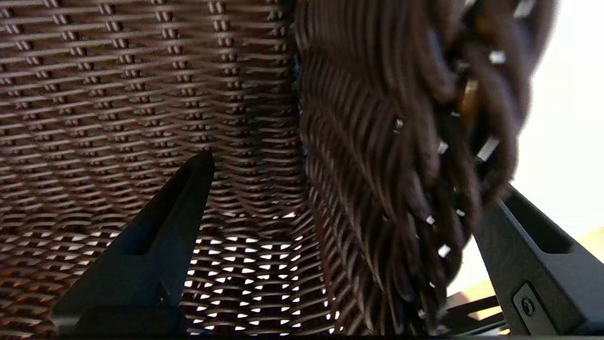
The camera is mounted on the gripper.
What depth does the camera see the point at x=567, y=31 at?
0.190 m
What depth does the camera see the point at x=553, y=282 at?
0.070 m
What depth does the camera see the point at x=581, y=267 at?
0.073 m
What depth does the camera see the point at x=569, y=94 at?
0.209 m
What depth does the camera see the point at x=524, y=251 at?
0.079 m
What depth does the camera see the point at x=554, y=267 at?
0.072 m
